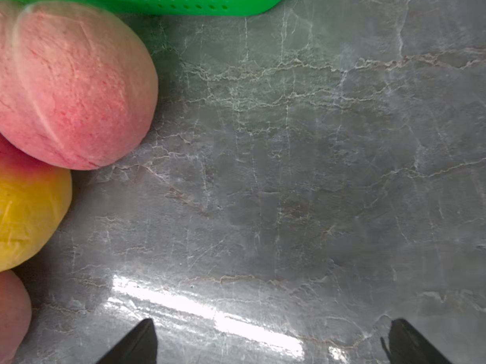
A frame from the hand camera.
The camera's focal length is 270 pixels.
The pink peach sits 5 inches from the gripper's fingertips.
